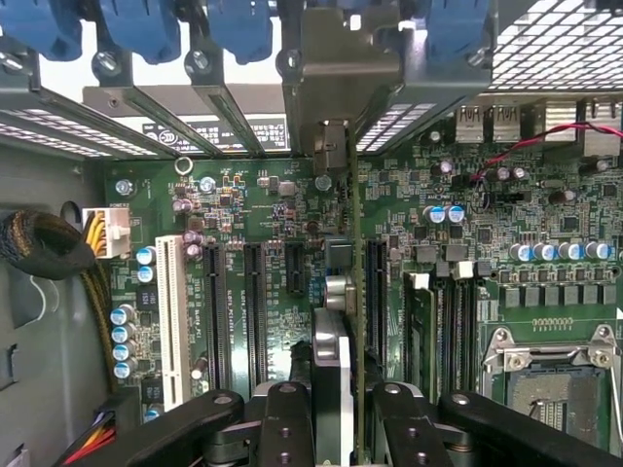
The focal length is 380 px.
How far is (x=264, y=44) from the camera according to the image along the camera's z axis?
0.253 ft

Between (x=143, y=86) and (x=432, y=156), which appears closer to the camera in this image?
(x=143, y=86)

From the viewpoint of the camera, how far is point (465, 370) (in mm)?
200

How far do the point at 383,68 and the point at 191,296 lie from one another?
0.487ft

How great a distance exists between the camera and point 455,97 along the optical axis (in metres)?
0.095

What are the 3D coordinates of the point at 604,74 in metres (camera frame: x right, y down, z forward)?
(0.108, -0.060, 0.140)

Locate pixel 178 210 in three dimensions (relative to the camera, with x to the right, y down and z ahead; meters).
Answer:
(-0.066, -0.014, 0.191)

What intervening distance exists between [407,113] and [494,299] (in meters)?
0.132

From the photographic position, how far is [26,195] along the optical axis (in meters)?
0.147

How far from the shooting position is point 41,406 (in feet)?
0.503

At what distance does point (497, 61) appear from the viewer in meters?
0.124

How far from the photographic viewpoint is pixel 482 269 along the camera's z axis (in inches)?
7.20

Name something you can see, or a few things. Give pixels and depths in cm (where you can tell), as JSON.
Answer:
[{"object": "gpu", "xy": [343, 321]}, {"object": "motherboard", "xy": [262, 203], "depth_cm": 19.4}, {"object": "CPU socket", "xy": [555, 374], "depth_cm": 20.2}]

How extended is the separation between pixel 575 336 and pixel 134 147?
23.8cm

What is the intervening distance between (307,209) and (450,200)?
7.4 centimetres

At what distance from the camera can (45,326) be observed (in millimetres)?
156

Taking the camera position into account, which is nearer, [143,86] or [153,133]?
[143,86]

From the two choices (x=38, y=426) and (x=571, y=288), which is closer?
(x=38, y=426)
